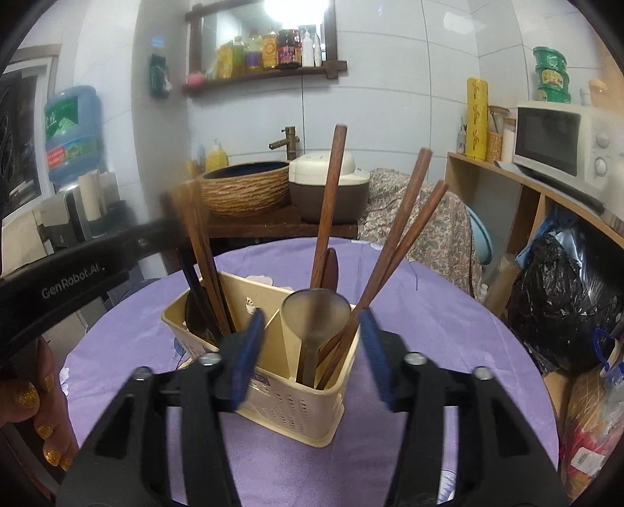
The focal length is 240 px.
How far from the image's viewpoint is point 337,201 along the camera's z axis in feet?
2.07

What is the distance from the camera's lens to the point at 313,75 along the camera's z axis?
850 mm

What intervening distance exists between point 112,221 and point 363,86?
3.812ft

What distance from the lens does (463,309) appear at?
337 millimetres

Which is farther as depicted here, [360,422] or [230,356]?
[360,422]

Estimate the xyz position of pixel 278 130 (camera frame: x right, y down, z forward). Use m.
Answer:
(-0.156, -0.554, 0.989)

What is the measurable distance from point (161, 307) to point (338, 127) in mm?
426

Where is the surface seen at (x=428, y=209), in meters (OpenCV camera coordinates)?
(0.069, -0.025, 0.129)

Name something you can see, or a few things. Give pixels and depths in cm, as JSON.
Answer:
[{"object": "wooden handle", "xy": [332, 194], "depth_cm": 13.2}, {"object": "metal spoon", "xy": [316, 315], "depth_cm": 12.7}, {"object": "cream slotted caddy", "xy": [273, 397], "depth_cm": 13.8}, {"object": "purple flowered tablecloth", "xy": [429, 312], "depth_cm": 34.4}]

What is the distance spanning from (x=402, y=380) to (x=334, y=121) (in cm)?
108.6

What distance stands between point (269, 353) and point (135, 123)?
0.96m

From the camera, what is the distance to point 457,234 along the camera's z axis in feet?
2.19

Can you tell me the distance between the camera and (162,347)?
29.4 centimetres

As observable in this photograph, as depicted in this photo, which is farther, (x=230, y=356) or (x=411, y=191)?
(x=411, y=191)

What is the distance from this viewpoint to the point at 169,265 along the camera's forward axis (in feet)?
3.01

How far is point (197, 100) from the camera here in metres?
0.91

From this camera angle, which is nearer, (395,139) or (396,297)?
(396,297)

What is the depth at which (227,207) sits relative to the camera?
73.5 centimetres
